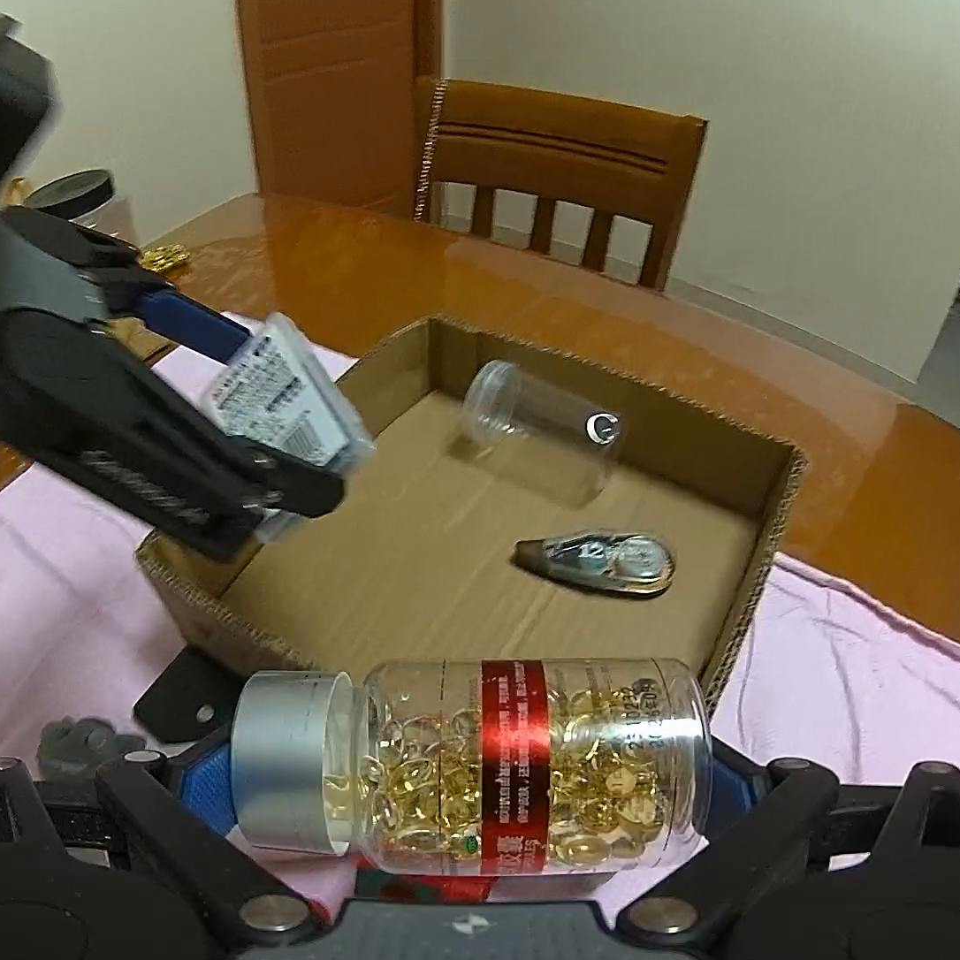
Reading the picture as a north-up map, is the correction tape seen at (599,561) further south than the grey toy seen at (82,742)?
no
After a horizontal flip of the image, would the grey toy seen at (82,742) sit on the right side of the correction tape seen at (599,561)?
yes
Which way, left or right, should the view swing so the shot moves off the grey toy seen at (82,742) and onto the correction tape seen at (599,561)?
right
